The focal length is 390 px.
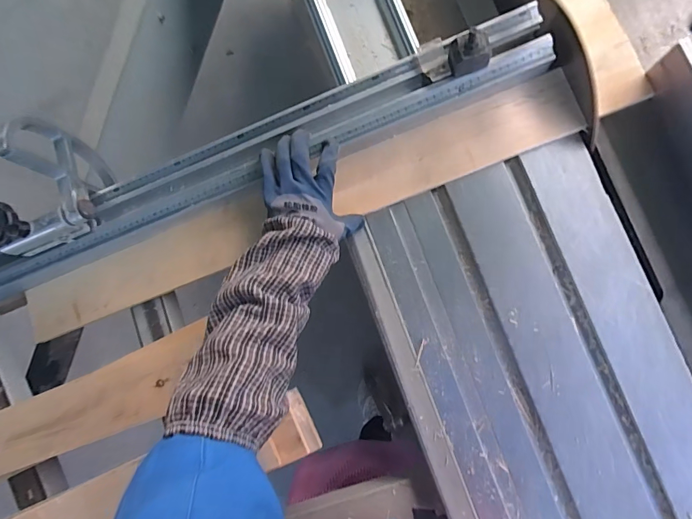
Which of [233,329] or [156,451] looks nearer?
[156,451]

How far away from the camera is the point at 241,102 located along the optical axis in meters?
1.586

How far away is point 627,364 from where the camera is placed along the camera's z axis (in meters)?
0.511

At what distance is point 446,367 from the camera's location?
1.779 ft

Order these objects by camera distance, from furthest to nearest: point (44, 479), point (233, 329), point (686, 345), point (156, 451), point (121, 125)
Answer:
1. point (121, 125)
2. point (44, 479)
3. point (686, 345)
4. point (233, 329)
5. point (156, 451)

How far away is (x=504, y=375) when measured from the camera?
53.6 cm

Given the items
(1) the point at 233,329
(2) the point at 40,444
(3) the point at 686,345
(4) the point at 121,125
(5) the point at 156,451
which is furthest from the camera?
(4) the point at 121,125

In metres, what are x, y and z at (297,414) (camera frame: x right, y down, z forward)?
(-0.067, 0.214, 0.544)

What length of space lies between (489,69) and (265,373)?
0.464 m

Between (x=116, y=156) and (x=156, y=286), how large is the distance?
51.6 centimetres

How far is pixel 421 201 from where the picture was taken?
0.565 metres

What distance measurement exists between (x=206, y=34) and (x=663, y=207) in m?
1.260

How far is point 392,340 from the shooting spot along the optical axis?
0.554 meters

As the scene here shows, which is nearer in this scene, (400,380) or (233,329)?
(233,329)

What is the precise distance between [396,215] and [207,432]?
36.6cm

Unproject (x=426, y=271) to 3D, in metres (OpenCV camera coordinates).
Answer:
(0.114, 0.016, 0.556)

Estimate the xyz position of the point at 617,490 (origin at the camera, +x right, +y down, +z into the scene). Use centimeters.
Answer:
(34.6, 29.4, 50.1)

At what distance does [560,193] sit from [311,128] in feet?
1.155

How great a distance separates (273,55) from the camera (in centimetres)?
160.1

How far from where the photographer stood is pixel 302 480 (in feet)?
3.040

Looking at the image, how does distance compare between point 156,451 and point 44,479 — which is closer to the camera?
point 156,451

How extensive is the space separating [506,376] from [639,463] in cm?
19.3

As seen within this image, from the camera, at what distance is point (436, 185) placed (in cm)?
55.2
